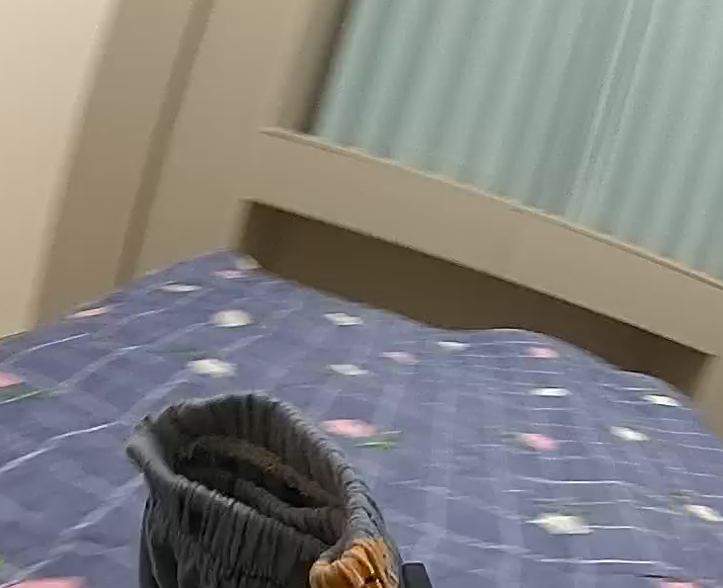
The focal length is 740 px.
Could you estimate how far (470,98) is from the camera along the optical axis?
2.352 meters

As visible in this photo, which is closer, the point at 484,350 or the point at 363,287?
the point at 484,350

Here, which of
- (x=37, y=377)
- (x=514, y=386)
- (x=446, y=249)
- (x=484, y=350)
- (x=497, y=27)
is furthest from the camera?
(x=497, y=27)

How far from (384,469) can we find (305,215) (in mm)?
1380

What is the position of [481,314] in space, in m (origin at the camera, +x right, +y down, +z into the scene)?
(0.337, 0.055, 2.066)

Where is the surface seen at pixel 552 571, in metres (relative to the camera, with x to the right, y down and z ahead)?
(0.154, 0.217, 0.545)

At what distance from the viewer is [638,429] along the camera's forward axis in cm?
106.5

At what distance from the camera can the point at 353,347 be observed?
3.606ft

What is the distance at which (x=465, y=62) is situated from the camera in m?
2.341

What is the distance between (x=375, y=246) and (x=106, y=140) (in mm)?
827

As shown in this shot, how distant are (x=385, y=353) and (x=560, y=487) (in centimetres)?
43.1

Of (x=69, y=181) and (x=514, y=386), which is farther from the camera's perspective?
(x=69, y=181)

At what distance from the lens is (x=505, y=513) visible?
641 millimetres

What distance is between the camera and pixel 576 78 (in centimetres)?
230.1

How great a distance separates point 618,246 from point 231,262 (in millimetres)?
1037

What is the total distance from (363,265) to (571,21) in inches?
43.26

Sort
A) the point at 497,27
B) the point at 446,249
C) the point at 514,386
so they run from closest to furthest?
the point at 514,386 < the point at 446,249 < the point at 497,27

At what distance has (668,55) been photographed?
2255mm

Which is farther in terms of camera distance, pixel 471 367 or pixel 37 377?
pixel 471 367

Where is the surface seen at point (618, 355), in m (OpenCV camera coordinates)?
(0.736, 0.161, 2.025)

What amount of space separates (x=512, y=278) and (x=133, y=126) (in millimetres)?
1119

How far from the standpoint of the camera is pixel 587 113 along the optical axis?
7.570 feet

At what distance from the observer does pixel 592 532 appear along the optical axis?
632 mm
